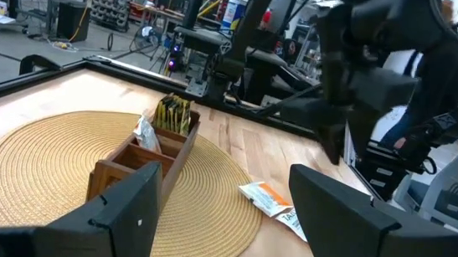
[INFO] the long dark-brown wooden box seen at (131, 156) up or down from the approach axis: down
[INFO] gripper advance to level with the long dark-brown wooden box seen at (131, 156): 22.2 cm
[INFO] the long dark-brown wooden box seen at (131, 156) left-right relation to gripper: left
